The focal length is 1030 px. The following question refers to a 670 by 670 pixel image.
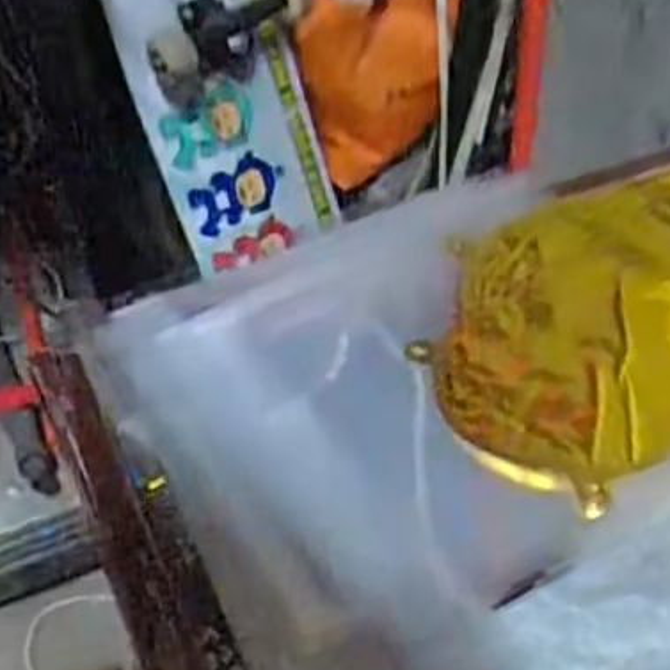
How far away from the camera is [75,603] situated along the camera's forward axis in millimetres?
1260

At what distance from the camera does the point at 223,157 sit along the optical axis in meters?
1.18

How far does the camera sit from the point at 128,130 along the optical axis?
102.8cm

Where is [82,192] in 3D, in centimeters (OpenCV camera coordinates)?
(-27.0, -15.2, 109.9)

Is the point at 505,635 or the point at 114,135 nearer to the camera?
the point at 505,635

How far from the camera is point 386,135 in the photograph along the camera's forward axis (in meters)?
1.53

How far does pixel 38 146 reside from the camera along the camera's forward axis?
101.0cm

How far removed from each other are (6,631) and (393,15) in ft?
3.31

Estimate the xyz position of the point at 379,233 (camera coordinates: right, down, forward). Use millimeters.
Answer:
(23, -52, 539)

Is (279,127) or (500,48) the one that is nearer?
(500,48)

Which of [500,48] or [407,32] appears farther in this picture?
[407,32]

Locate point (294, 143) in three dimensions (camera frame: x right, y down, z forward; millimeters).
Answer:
(-49, -227, 1239)

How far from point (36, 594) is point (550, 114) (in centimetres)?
82.5

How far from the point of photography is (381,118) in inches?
59.12

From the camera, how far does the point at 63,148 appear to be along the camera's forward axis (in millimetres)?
1024

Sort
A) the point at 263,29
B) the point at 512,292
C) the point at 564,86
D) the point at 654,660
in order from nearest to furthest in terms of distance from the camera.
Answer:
the point at 654,660, the point at 512,292, the point at 564,86, the point at 263,29

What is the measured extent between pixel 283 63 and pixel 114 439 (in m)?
0.83

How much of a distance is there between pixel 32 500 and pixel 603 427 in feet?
3.07

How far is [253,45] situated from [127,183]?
0.20 metres

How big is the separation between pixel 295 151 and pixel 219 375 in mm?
812

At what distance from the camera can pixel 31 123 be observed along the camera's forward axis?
0.96 metres

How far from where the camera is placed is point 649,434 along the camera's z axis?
0.45m

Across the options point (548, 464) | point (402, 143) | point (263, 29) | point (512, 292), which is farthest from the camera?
point (402, 143)
